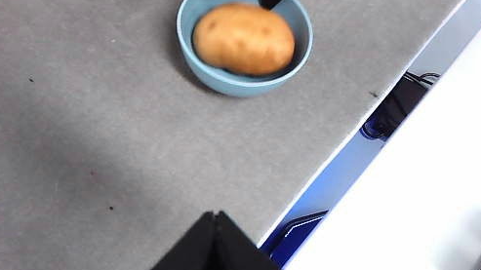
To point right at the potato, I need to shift 2.2 cm right and 1.6 cm up.
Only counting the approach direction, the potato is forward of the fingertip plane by 29.4 cm.
